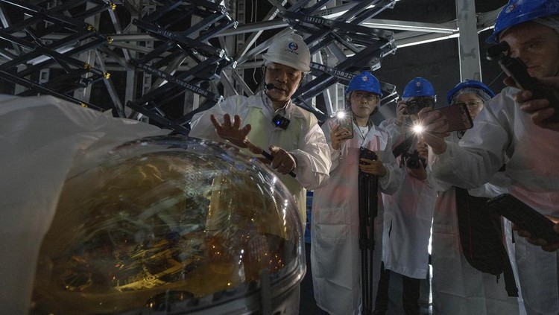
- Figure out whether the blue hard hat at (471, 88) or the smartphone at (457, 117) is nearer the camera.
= smartphone
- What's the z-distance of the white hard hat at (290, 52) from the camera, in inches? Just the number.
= 70.4
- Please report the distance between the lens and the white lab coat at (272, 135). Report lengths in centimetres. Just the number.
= 181.6
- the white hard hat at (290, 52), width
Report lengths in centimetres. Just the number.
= 20.9
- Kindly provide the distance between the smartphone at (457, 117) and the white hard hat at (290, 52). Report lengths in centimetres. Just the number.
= 86.4
